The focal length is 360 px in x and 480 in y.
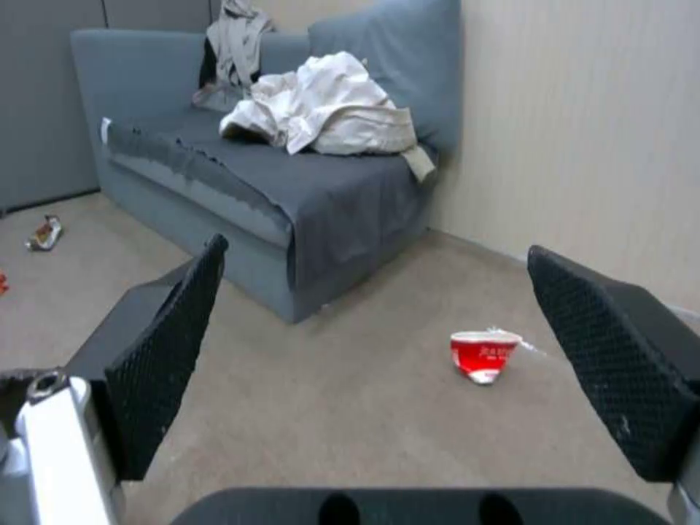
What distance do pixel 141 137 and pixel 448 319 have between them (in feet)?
3.680

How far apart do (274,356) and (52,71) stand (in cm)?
152.3

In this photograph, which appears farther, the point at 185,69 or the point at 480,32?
the point at 185,69

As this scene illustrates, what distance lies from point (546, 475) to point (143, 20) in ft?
6.908

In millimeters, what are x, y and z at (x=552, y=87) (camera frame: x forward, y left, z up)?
(1101, -622, 421)

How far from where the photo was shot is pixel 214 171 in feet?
3.214

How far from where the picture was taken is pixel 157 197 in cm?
131.8

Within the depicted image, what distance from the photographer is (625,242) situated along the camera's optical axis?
107.8 centimetres

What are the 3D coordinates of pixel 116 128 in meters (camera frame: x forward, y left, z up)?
(1.358, 0.904, 0.400)

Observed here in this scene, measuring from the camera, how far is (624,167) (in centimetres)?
103.8

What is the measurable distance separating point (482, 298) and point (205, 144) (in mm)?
929

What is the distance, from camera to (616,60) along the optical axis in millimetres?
992

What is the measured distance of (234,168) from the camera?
949 mm

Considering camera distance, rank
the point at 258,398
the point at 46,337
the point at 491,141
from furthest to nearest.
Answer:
the point at 491,141, the point at 46,337, the point at 258,398

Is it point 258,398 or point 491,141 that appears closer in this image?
point 258,398

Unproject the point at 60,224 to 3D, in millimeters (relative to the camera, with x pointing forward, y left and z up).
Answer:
(1383, 1137, 126)

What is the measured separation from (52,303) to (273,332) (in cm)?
66.6

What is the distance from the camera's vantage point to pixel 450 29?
1160 mm

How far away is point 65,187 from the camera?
167.3 centimetres

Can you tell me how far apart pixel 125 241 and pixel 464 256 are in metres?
1.276

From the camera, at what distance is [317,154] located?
109.2 centimetres

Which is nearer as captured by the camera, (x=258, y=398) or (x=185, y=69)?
(x=258, y=398)

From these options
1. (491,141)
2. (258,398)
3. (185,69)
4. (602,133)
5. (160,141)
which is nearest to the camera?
(258,398)
